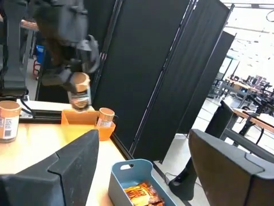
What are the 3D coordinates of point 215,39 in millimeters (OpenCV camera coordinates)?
(743, -610, 1812)

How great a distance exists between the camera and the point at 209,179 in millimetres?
84

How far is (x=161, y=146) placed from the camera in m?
2.148

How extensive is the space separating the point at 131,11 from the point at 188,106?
1182 mm

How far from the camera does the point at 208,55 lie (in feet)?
6.140

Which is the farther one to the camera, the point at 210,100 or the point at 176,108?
the point at 210,100

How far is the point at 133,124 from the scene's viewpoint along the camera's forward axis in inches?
69.48

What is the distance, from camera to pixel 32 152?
520mm

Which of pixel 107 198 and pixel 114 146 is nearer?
pixel 107 198

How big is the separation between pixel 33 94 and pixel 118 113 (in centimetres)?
140.5

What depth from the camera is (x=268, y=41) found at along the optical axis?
4242mm

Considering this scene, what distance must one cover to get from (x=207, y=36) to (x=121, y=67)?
879 mm

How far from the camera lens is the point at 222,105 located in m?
1.652

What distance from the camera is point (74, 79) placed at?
0.441 m

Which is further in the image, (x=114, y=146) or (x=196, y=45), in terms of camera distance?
(x=196, y=45)

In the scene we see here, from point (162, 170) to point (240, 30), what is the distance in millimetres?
4201

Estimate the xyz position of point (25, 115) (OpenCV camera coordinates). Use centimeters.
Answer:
(-40.0, 4.4, 63.3)
